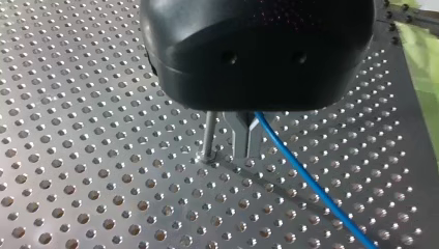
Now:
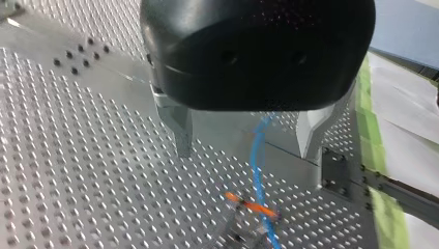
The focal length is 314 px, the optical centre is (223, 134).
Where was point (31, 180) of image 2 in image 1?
[10, 73]
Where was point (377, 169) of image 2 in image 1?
[405, 2]
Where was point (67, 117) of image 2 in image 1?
[35, 8]
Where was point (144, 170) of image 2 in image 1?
[131, 46]
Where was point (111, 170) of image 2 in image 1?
[94, 51]
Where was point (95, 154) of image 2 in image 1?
[73, 38]
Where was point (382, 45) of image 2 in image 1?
out of view
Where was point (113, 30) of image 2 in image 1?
out of view
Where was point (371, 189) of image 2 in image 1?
[400, 23]
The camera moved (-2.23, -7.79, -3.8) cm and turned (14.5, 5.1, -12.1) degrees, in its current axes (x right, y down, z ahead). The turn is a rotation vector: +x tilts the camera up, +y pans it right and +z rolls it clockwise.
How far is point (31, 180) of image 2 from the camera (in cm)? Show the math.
Same point in image 1: (10, 73)
Lens distortion: small
Corrected for the turn = (10, 73) rotated by (-14.5, -5.1, 12.1) degrees = (-15, 104)
Shift in y = 104 - 180 = -76 px
Pixels from centre = 104 - 134 = -30 px
Depth = (focal length · move down - pixels from centre · move ahead) / shift = (314 · (-7.79) - (-30) · (-3.8)) / (-76) = (-2446.06 - 114) / (-76) = -2560.06 / (-76) = 33.7 cm
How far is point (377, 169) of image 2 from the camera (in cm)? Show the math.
Same point in image 1: (405, 2)
Lens distortion: small
Corrected for the turn = (405, 2) rotated by (-14.5, -5.1, 12.1) degrees = (374, 125)
Shift in y = 125 - 169 = -44 px
Pixels from centre = 125 - 134 = -9 px
Depth = (focal length · move down - pixels from centre · move ahead) / shift = (314 · (-7.79) - (-9) · (-3.8)) / (-44) = (-2446.06 - 34.2) / (-44) = -2480.26 / (-44) = 56.4 cm
